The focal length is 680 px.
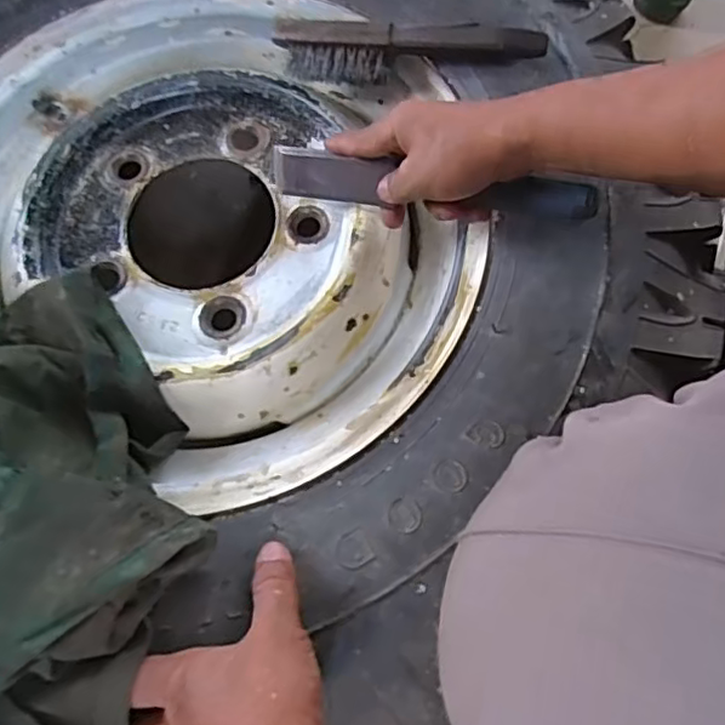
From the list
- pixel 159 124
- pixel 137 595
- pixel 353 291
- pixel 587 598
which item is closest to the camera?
pixel 587 598

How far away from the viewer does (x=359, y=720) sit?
15.75 inches

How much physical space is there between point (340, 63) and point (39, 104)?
25.9cm

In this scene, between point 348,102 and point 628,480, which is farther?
point 348,102

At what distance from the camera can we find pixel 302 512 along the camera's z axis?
0.433 metres

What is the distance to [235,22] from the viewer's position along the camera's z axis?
0.584 meters

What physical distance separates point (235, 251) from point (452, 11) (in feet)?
1.090

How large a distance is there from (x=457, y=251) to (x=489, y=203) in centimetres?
7.0

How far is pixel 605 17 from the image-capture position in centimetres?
51.4

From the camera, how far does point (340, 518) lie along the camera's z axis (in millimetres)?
423

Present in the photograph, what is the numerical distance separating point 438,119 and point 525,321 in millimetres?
145

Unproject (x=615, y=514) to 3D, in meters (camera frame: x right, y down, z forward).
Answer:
(0.055, 0.032, 0.144)

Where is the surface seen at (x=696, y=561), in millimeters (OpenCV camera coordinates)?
(66, 39, 132)

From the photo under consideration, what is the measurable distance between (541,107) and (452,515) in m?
0.241

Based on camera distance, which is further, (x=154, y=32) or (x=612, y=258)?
(x=154, y=32)

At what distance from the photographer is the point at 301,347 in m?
0.488

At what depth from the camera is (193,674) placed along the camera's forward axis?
1.191 ft

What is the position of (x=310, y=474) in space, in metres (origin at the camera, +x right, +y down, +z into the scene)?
(-0.031, 0.070, 0.454)

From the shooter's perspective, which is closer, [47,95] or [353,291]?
[353,291]

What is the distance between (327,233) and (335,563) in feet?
0.804

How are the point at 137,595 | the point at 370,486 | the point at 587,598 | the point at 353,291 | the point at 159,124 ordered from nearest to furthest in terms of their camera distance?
the point at 587,598, the point at 137,595, the point at 370,486, the point at 353,291, the point at 159,124

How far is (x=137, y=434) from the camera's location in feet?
1.608

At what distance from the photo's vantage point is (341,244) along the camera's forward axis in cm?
52.1
